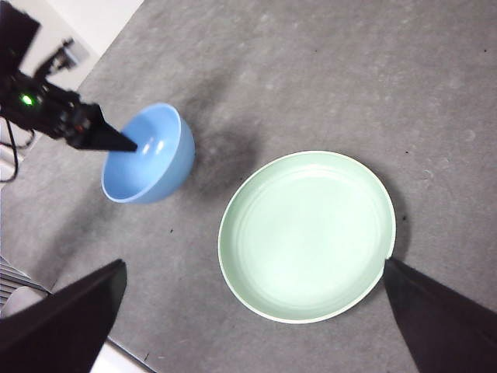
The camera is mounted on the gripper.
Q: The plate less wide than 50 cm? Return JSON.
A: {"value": true}
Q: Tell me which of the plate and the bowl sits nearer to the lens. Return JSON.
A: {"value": "plate"}
